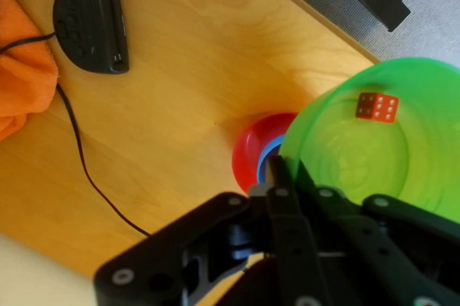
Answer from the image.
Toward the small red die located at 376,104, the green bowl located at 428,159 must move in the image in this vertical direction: up.
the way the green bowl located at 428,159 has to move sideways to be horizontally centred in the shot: left.
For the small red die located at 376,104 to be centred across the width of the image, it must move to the left.
